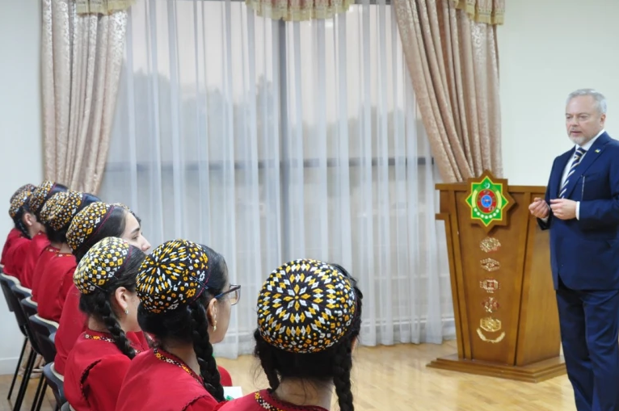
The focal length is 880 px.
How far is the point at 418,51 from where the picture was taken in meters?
6.26

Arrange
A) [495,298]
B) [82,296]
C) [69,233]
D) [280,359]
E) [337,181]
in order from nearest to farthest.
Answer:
[280,359] → [82,296] → [69,233] → [495,298] → [337,181]

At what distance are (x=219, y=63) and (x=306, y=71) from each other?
627 millimetres

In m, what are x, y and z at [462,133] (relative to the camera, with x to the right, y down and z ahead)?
(1.12, -0.53, 6.40)

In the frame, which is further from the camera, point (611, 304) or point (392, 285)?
point (392, 285)

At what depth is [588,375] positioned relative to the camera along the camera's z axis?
3.74 metres

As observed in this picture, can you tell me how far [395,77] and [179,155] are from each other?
5.44 ft

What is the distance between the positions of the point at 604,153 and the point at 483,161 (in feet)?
9.23

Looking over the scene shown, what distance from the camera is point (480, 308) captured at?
5.41 m

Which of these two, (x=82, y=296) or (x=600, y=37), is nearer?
(x=82, y=296)

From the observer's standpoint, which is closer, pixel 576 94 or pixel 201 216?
pixel 576 94

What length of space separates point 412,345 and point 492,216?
152cm

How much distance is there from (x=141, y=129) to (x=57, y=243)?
2.00m

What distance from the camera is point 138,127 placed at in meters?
6.00

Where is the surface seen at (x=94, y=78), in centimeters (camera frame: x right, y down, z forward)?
(-141, -83, 580)

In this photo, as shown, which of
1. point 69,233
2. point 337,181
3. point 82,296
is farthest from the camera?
point 337,181

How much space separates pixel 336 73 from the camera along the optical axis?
6.30 meters

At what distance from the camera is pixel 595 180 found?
361 centimetres

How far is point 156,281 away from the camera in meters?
1.96

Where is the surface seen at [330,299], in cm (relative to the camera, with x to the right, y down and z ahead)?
(3, 15, 142)

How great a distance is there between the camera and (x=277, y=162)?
616cm

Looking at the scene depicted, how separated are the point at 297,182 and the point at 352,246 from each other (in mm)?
640

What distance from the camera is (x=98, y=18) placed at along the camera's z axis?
5.81 m
